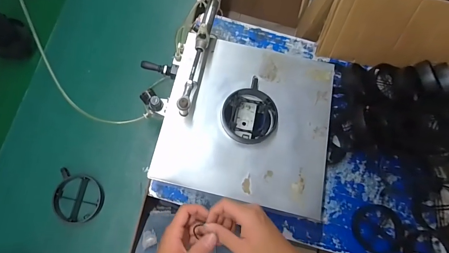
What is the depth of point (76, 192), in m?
0.588
